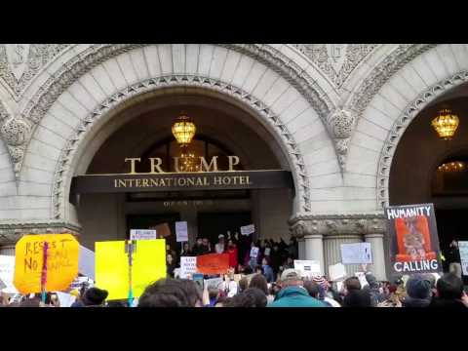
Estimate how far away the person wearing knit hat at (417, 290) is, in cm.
610.5
